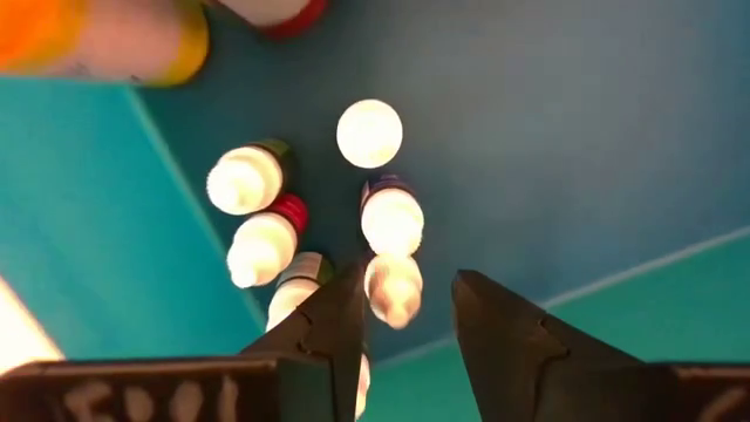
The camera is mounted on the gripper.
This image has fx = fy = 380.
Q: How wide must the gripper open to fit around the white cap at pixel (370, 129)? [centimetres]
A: 1.7 cm.
